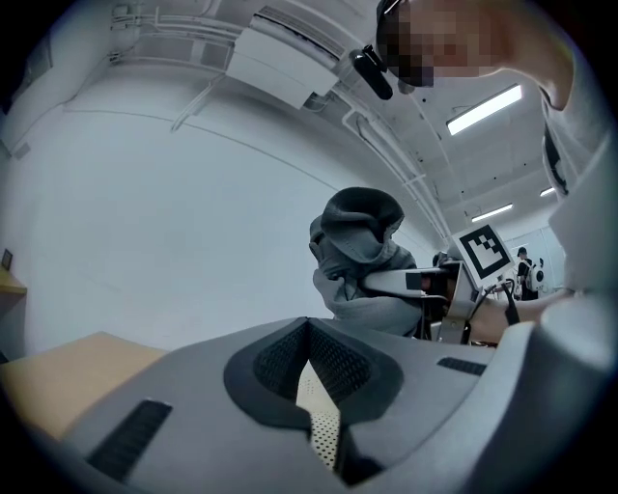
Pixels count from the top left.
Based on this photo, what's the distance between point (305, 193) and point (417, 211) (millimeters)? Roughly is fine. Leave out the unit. 3644
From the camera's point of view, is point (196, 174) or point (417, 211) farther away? point (417, 211)
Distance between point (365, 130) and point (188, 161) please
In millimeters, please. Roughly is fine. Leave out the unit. 1761
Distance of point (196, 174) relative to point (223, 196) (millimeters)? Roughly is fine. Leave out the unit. 244
